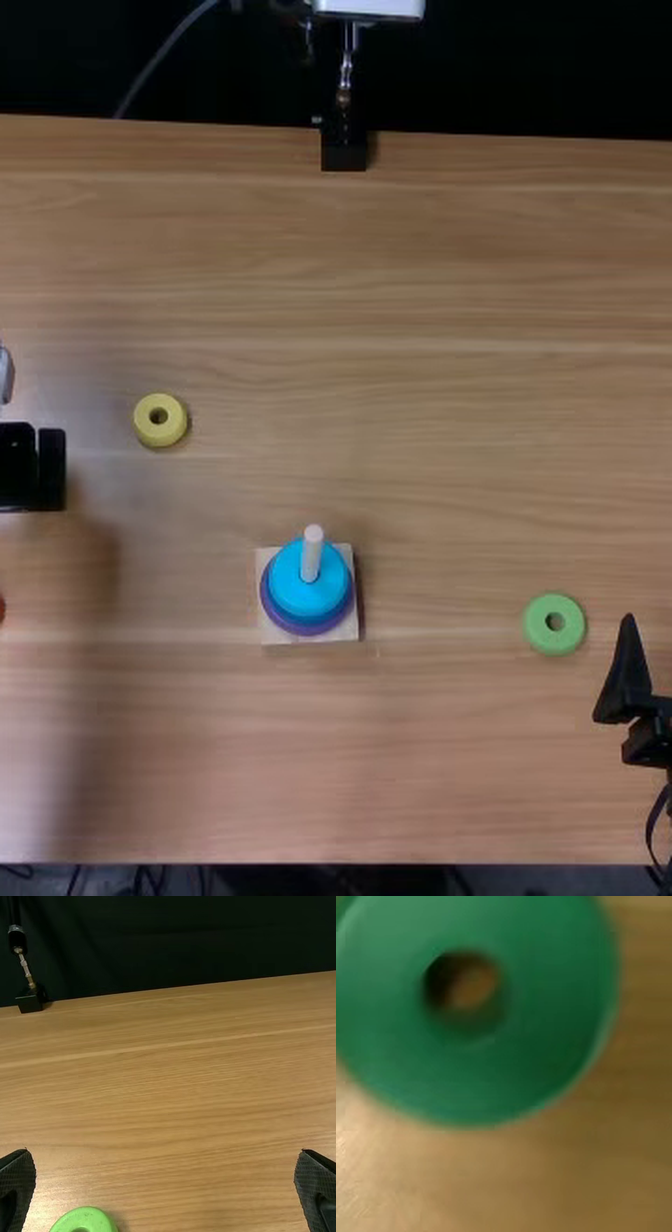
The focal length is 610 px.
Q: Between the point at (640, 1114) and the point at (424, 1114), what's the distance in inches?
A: About 2.0 in
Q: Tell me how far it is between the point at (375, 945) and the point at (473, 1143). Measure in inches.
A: About 2.2 in
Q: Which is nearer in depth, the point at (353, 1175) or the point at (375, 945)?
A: The point at (375, 945)
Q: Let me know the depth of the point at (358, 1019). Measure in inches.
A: About 4.1 in
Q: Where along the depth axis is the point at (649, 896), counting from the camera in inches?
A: About 4.7 in
